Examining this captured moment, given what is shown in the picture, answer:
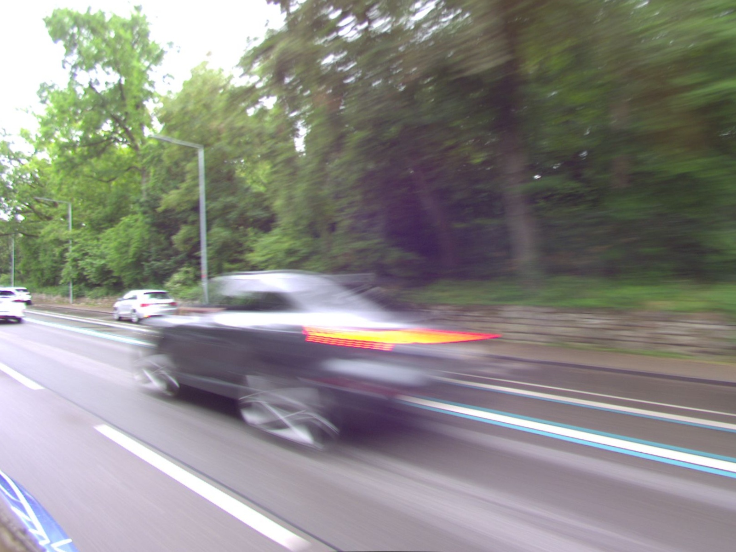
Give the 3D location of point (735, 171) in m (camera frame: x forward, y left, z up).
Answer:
(8.95, -7.44, 2.06)

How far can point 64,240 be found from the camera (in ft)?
122

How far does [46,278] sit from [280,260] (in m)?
39.9

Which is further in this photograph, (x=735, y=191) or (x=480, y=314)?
(x=735, y=191)

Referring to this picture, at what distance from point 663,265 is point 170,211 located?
25098 mm

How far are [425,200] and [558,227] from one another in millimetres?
6073

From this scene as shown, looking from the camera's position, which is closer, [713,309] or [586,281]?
[713,309]

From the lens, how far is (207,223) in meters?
25.2

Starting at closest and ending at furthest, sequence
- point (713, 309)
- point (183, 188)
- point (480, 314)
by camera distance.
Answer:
point (480, 314)
point (713, 309)
point (183, 188)

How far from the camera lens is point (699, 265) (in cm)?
1137

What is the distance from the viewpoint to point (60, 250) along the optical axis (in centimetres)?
3855

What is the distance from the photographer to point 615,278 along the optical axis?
469 inches

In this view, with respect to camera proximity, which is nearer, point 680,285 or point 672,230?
point 680,285

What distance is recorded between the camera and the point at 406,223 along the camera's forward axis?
17.9 meters

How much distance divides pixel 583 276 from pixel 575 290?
148cm

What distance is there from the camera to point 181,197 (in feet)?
79.0

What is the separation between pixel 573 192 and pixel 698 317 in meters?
14.8

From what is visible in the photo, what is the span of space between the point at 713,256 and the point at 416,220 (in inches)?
399

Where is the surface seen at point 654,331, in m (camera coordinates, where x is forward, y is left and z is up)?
(9.66, -6.21, -1.17)

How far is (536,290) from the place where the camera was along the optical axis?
12152 mm

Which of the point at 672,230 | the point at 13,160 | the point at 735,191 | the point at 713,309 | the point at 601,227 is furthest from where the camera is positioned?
the point at 13,160

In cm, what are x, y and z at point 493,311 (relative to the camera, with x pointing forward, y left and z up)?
(360, -100, -28)

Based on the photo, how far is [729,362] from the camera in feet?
27.9
